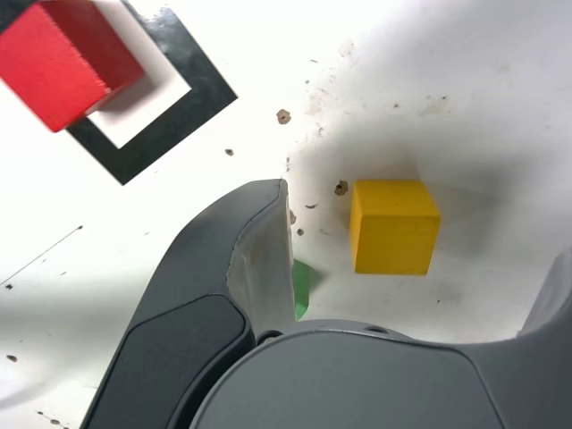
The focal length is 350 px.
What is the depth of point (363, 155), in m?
0.20
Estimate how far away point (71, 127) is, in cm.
20.6
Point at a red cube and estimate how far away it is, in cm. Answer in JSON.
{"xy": [63, 58], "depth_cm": 14.8}
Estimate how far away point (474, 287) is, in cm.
24.8
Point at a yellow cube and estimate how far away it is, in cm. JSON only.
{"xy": [393, 226], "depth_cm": 17.5}
